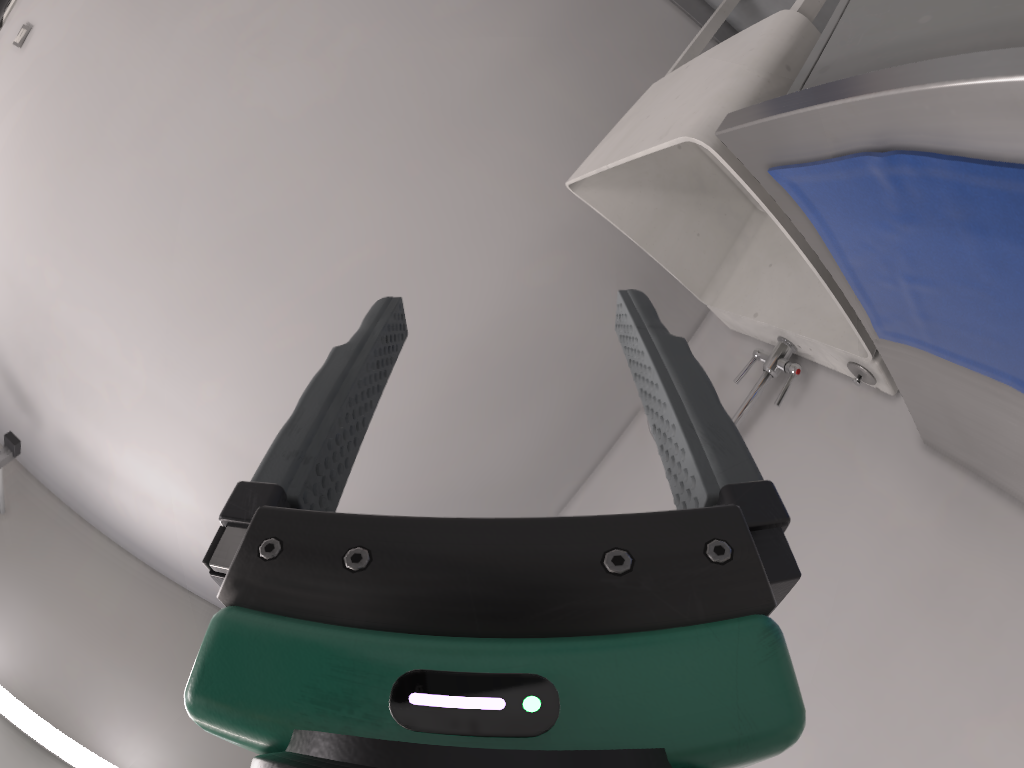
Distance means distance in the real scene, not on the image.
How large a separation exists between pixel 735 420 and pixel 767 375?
0.394 feet

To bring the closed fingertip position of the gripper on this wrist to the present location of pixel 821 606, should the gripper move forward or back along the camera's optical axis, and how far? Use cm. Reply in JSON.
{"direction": "forward", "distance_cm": 36.3}

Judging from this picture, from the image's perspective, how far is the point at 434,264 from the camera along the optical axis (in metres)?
1.073

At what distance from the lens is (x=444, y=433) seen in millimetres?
1220

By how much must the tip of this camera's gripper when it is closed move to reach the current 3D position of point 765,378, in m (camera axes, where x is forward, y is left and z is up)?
(0.670, -0.541, -0.016)

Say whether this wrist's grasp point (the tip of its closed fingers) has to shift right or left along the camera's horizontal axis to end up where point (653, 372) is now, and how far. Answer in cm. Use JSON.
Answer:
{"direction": "right", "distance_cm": 3.9}

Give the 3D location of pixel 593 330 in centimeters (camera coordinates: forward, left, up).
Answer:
(119.4, -22.4, 14.7)

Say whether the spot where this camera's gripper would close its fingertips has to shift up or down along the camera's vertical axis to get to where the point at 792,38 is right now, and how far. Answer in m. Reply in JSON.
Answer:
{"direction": "up", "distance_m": 0.443}

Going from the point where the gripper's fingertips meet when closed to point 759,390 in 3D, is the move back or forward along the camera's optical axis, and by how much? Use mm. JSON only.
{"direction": "forward", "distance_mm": 674}

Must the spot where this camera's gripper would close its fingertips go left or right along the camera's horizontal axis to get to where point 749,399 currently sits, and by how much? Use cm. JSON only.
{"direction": "right", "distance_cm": 50.6}

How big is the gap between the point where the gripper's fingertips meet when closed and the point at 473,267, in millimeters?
968

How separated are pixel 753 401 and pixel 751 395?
14mm

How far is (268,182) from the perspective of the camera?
92.9cm

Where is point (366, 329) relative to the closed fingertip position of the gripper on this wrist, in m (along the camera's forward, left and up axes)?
(-0.026, 0.047, -0.010)

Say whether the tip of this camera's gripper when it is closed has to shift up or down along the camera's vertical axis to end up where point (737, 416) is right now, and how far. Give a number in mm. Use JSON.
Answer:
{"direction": "down", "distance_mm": 97}

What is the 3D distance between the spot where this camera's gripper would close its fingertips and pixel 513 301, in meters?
0.987

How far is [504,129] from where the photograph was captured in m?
0.989

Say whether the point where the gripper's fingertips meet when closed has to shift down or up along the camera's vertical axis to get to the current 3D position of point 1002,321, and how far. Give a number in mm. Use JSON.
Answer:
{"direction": "up", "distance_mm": 19}

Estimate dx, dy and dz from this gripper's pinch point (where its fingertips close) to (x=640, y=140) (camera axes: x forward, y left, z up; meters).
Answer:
(0.411, -0.194, 0.339)
